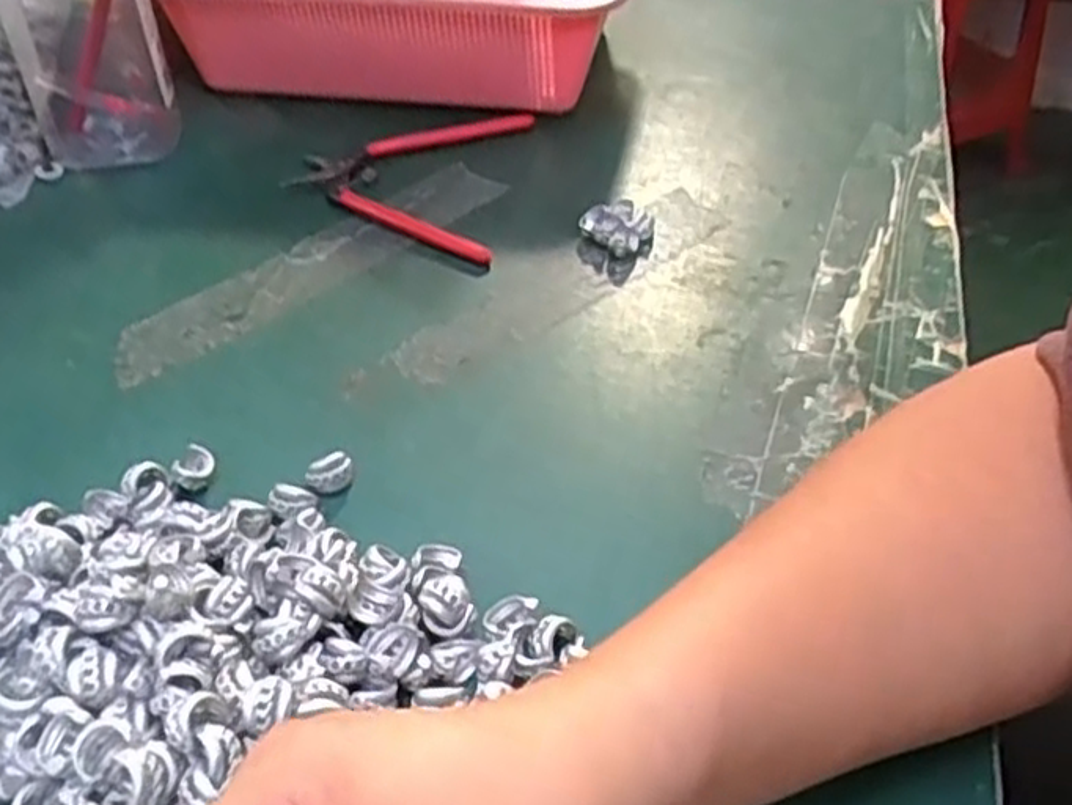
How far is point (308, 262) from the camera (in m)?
0.513
